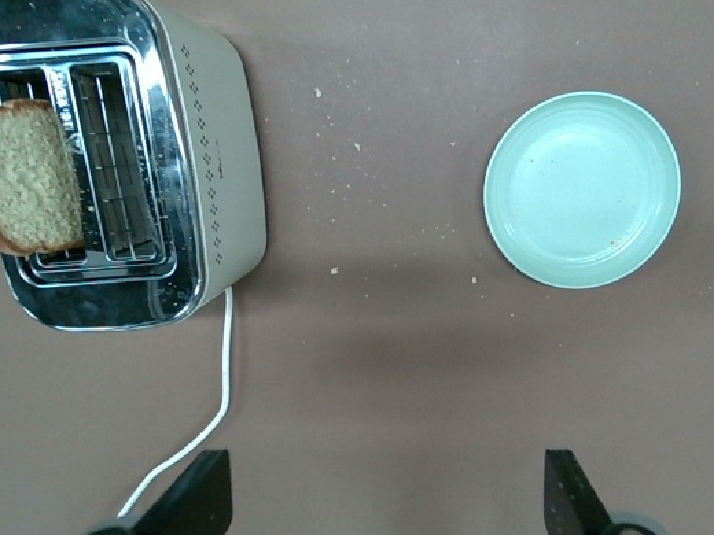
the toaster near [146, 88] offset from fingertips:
Left by 0.181 metres / up by 0.162 metres / forward by 0.214 metres
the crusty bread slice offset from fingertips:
Left by 0.262 metres / up by 0.091 metres / forward by 0.208 metres
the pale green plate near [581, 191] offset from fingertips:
Right by 0.174 metres / up by 0.099 metres / forward by 0.398 metres
